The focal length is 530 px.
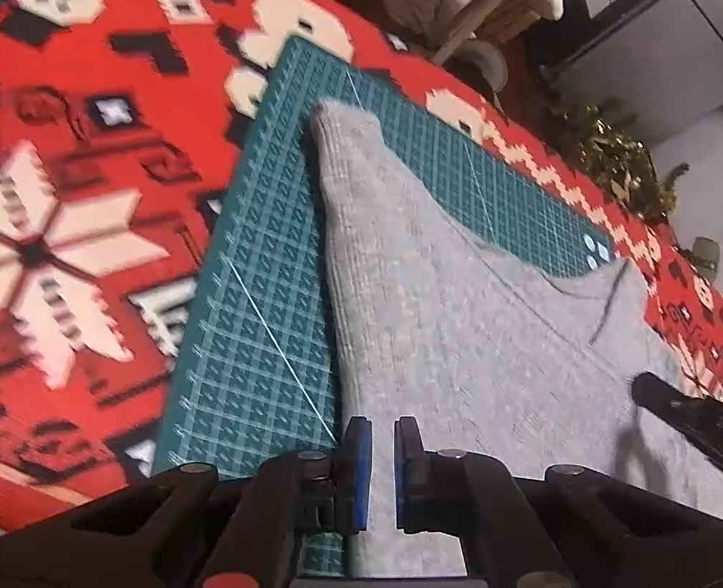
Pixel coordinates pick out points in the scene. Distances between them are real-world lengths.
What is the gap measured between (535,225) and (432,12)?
47.18 inches

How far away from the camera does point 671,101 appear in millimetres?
1559

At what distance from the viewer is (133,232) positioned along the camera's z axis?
19.3 centimetres

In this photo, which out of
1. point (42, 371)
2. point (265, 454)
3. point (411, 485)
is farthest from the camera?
point (265, 454)

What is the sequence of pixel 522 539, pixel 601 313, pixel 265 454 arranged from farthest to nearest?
pixel 601 313, pixel 265 454, pixel 522 539

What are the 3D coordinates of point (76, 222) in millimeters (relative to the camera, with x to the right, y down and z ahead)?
(-109, -27, 180)

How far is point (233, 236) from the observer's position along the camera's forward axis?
0.215 metres

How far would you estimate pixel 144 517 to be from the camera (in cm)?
7.6

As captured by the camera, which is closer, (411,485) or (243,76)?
(411,485)

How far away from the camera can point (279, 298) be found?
21.7 centimetres

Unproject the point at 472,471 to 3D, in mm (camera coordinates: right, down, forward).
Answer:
(21, 33, 94)

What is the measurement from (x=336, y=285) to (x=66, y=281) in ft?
0.355

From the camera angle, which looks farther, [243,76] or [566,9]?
[566,9]

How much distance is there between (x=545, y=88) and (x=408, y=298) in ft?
5.368

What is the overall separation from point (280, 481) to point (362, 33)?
0.320m

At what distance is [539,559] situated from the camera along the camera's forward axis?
0.203 feet

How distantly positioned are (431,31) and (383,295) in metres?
1.300

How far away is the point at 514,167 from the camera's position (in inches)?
14.36

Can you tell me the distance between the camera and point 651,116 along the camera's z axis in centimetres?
164.2

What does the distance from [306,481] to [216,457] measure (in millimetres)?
93

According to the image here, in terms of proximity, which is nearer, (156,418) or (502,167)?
(156,418)

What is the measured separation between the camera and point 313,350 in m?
0.217

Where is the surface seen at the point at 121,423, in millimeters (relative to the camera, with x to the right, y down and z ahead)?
(-82, 43, 164)
